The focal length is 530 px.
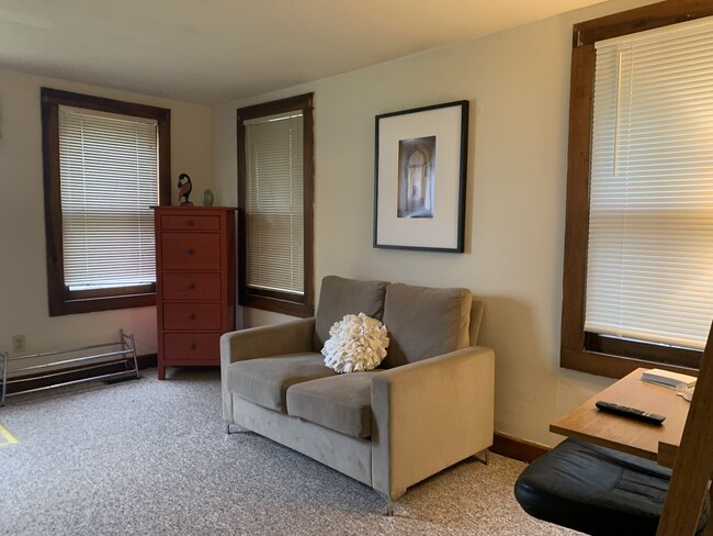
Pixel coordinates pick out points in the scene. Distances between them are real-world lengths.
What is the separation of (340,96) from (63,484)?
2786mm

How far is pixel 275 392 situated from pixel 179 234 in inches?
77.2

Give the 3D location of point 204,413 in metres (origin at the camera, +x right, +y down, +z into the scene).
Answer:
(-0.99, 0.94, 3.43)

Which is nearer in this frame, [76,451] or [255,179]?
[76,451]

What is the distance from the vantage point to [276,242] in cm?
422

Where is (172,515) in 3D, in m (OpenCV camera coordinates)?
(-0.78, 1.04, 2.23)

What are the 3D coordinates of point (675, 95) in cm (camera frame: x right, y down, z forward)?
(133, -72, 219)

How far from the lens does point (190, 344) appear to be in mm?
4133

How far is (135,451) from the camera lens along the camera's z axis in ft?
9.31

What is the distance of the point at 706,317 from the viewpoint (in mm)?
2162

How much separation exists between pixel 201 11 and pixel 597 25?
186cm

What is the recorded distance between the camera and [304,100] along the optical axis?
386 cm

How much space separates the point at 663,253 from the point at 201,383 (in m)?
3.23

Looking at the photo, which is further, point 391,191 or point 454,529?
point 391,191

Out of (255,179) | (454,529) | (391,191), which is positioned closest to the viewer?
(454,529)

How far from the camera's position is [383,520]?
222cm

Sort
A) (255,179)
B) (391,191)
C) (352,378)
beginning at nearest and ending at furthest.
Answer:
(352,378), (391,191), (255,179)

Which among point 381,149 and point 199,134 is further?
point 199,134

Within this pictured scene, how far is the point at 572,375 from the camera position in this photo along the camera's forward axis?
2580 mm

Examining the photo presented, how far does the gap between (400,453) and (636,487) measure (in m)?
0.98

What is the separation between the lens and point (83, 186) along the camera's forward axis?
4.07 meters

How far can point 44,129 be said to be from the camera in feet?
12.6

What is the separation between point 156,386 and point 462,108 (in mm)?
2956
